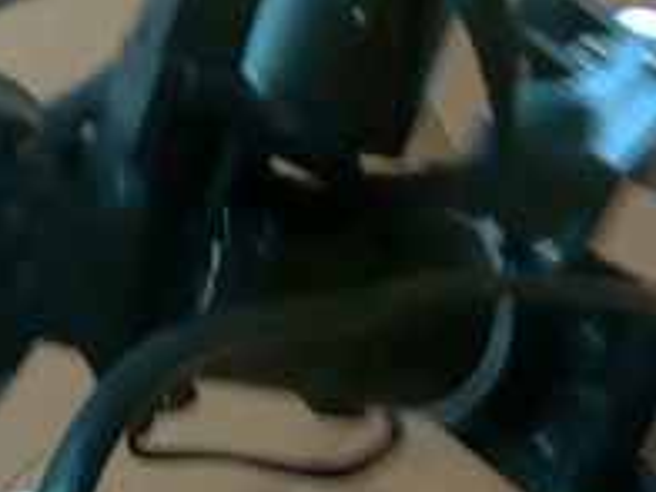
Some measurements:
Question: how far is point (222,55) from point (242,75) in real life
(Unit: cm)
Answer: Roughly 0.7 cm.

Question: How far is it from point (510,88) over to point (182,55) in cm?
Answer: Roughly 9.1 cm.

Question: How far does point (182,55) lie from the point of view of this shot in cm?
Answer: Roughly 24.3 cm.

